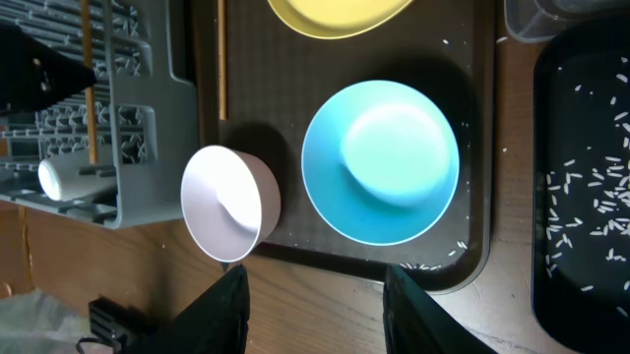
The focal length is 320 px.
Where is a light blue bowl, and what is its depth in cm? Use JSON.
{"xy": [381, 153], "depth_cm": 26.8}
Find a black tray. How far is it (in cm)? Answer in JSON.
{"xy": [581, 319], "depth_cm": 20.8}
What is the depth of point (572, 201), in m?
0.21
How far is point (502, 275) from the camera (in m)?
0.23
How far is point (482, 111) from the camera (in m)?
0.23
